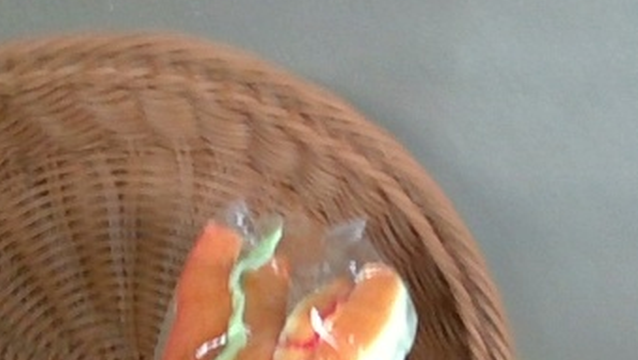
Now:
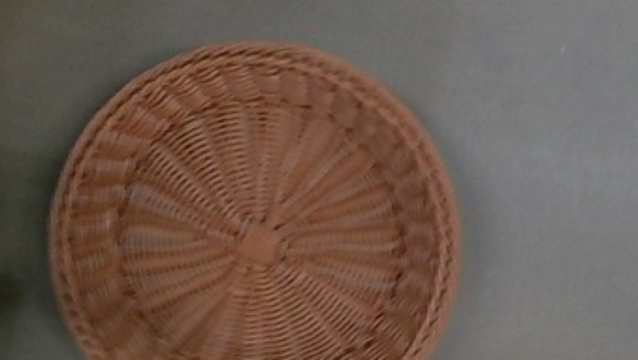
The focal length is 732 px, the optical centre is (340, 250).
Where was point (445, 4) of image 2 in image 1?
out of view
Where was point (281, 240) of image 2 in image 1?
out of view
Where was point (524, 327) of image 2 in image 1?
out of view
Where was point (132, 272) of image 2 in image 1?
out of view
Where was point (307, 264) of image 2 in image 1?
out of view
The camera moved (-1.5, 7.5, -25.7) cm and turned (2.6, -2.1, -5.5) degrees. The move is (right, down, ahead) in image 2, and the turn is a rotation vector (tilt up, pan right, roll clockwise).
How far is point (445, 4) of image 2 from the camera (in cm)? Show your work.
Match in image 1: out of view, so can't triangulate
Depth ≈ 54.6 cm
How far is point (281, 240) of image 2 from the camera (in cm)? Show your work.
Match in image 1: out of view, so can't triangulate
Depth ≈ 55.6 cm
